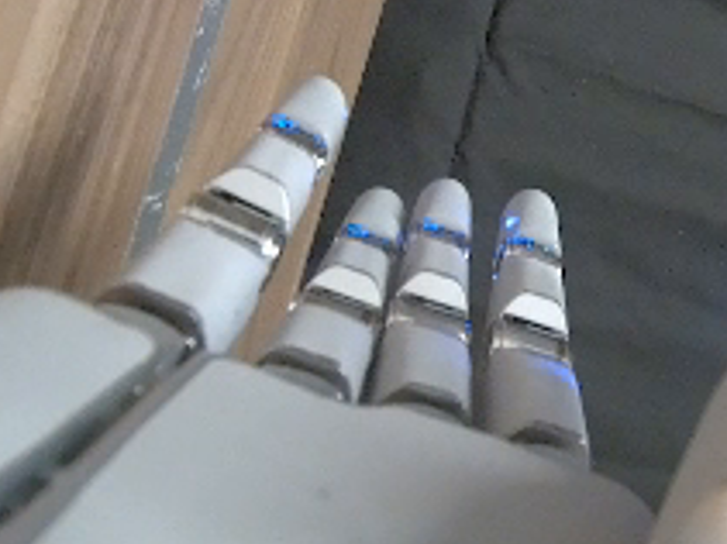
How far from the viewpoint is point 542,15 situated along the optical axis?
1.978ft

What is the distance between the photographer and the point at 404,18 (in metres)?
0.599

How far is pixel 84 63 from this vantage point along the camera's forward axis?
0.685 ft

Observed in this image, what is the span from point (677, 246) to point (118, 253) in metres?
0.496

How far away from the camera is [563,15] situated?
0.603 meters

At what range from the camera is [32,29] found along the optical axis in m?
0.185

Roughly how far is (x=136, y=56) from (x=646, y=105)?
48.8 cm

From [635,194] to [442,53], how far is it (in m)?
0.195

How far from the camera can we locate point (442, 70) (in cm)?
60.3

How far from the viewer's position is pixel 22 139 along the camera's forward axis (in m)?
0.196

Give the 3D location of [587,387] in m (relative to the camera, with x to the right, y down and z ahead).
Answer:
(0.193, 0.092, 0.633)

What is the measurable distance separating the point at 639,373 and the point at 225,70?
46.6 cm

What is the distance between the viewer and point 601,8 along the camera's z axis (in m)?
0.603

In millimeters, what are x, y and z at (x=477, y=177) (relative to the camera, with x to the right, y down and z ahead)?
(95, -72, 613)

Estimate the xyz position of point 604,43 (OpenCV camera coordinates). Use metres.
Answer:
(0.203, -0.179, 0.605)

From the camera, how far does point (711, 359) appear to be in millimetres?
628
